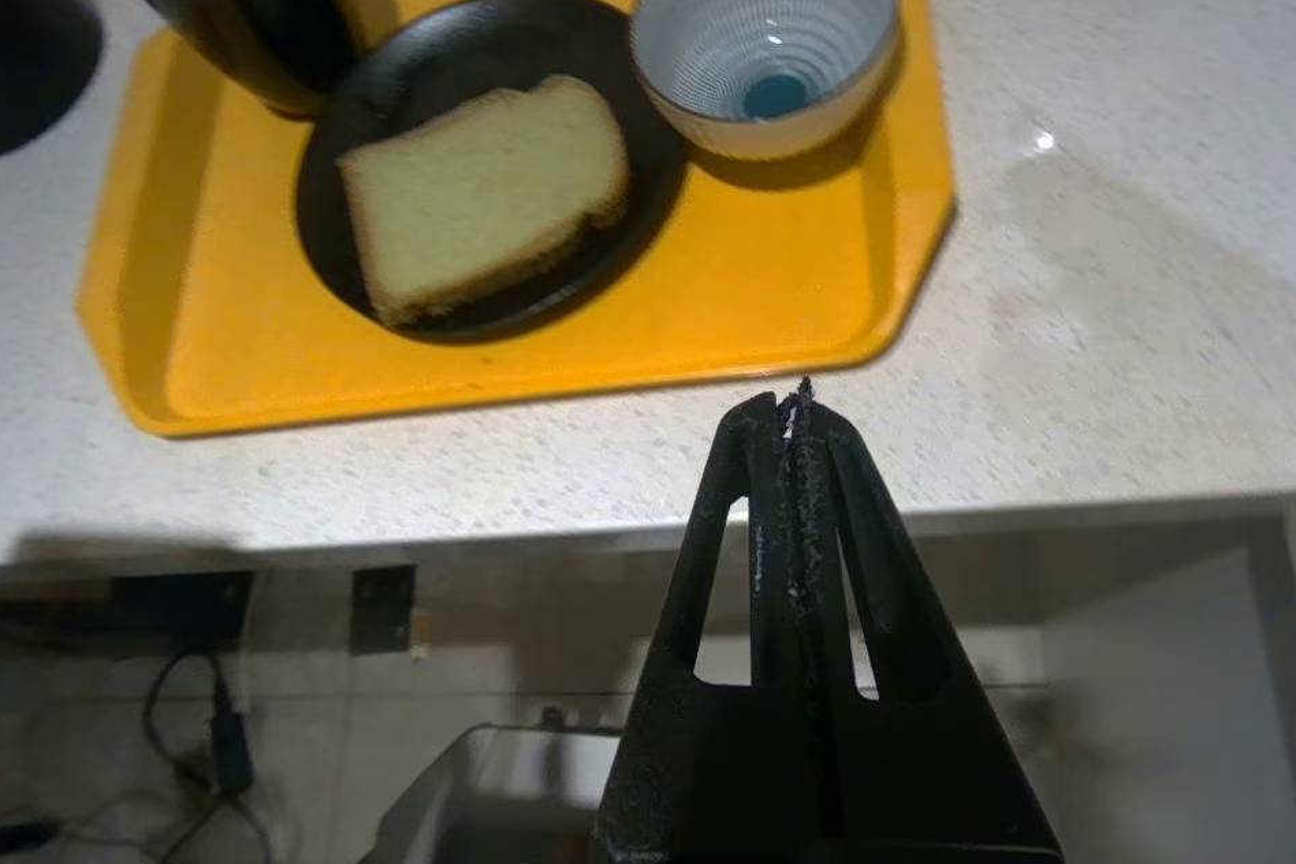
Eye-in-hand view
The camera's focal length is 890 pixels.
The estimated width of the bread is 13.4 cm.
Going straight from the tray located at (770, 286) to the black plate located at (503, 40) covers 19.5 cm.
